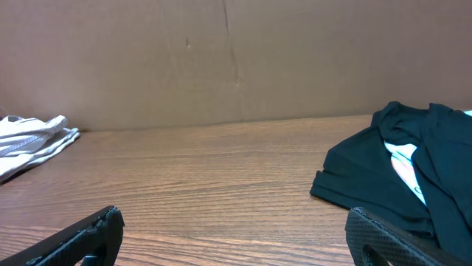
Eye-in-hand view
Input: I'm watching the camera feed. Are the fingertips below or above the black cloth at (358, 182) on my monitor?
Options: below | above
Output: below
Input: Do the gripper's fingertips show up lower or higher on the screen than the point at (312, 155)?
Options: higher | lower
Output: lower
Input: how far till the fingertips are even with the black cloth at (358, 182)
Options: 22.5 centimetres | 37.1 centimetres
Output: 22.5 centimetres
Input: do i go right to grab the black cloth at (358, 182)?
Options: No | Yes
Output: Yes
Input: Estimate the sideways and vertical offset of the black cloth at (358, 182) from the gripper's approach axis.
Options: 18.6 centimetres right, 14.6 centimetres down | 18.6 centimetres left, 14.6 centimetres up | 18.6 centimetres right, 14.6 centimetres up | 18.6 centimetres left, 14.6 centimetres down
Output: 18.6 centimetres right, 14.6 centimetres down
